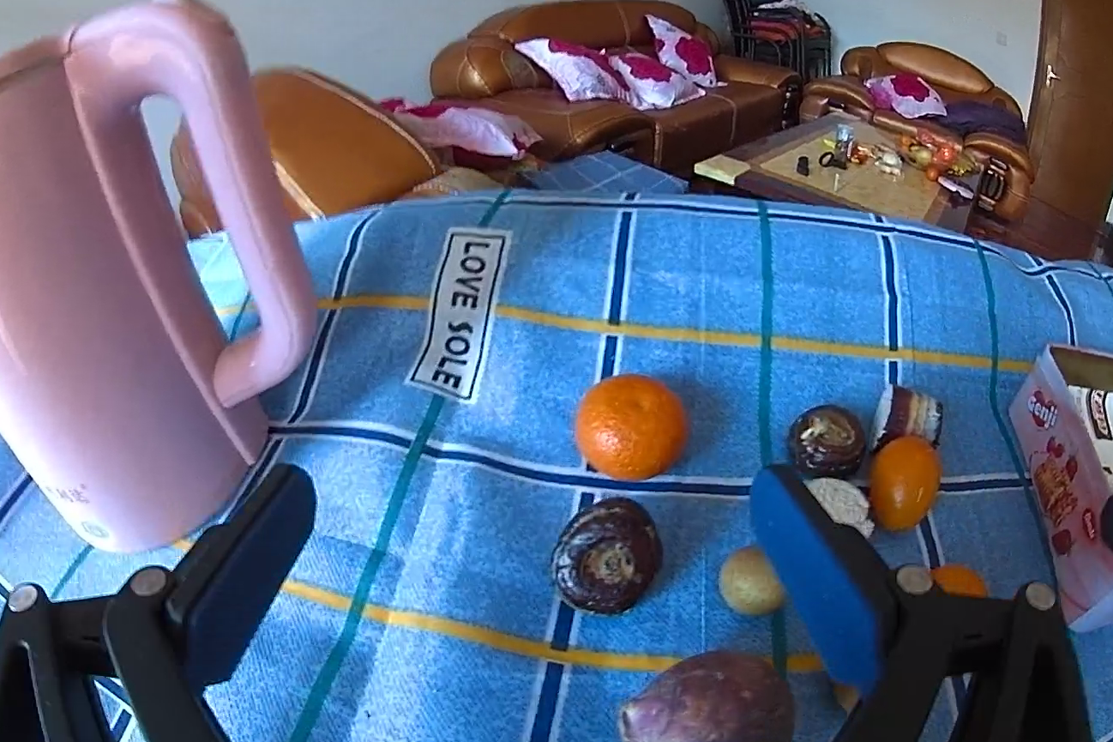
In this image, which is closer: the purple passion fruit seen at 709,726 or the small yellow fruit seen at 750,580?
purple passion fruit

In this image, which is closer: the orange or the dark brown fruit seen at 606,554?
dark brown fruit

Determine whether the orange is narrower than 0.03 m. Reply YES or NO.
NO

